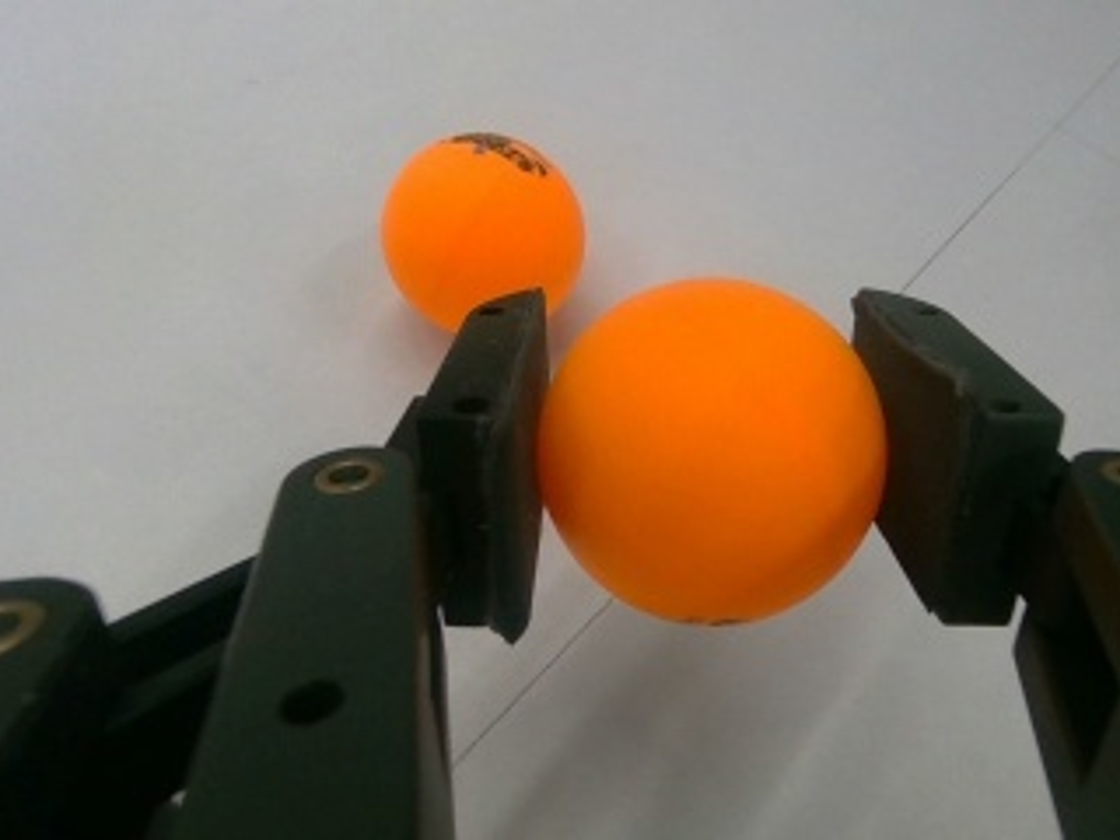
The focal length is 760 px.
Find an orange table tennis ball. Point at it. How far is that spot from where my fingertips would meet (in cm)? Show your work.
Where the fingertips would meet: pixel (683, 387), depth ≈ 10.8 cm
Orange table tennis ball: pixel (484, 218), depth ≈ 13.7 cm
Forward = object depth - fingertip depth = 13.7 - 10.8 = 2.9 cm
Right of the fingertips ≈ -3.5 cm
Down from the fingertips ≈ -3.2 cm
Straight-line distance = sqrt(forward^2 + right^2 + down^2) = sqrt(2.9^2 + (-3.5)^2 + (-3.2)^2) = 5.6 cm
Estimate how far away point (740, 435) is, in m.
0.075
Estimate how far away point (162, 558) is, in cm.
13.8
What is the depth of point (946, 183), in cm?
20.0
